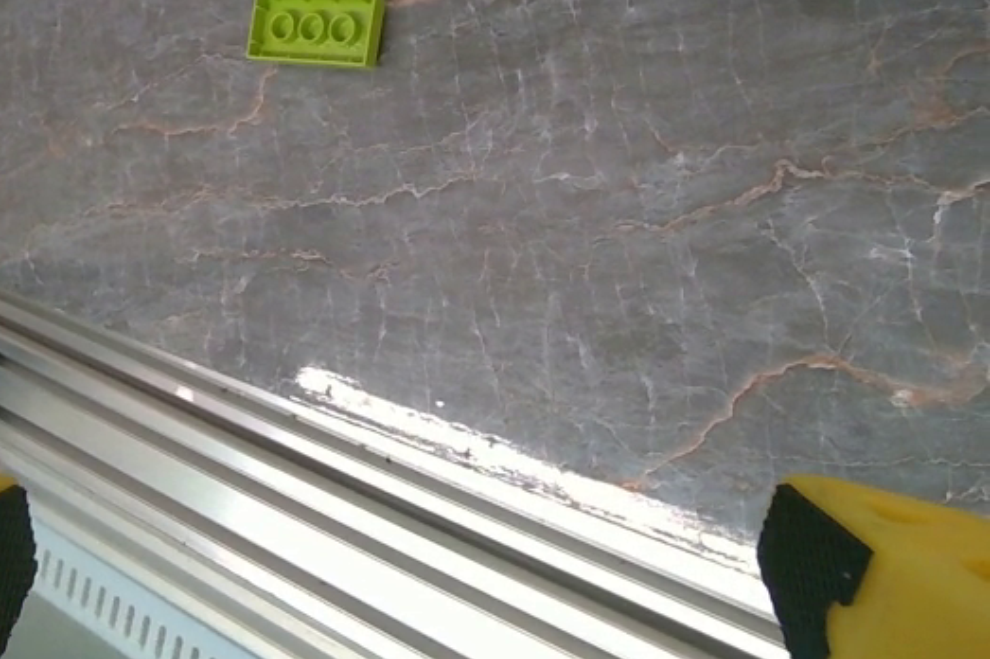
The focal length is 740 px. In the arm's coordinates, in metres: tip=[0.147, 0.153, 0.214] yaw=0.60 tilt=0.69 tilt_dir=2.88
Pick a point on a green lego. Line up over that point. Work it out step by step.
Green lego: pixel (301, 27)
Where the gripper would land: (650, 349)
Error right in the picture ≈ -0.145 m
Error up in the picture ≈ 0.138 m
Picture right, in the arm's axes = (cos(yaw), sin(yaw)) = (cos(0.60), sin(0.60)) = (0.825, 0.565)
Picture up, in the arm's axes = (-sin(yaw), cos(yaw)) = (-0.565, 0.825)
Move = error right × picture right + error up × picture up = -0.145 × (0.825, 0.565) + 0.138 × (-0.565, 0.825) = (-0.198, 0.032) m
New position = tip + move = (0.147, 0.153) + (-0.198, 0.032) = (-0.051, 0.185) m
Length of the move = √((-0.198)² + 0.032²) = 0.201 m
Lined up before moving (within 0.02 m)? 0.201 ≥ 0.02, so no
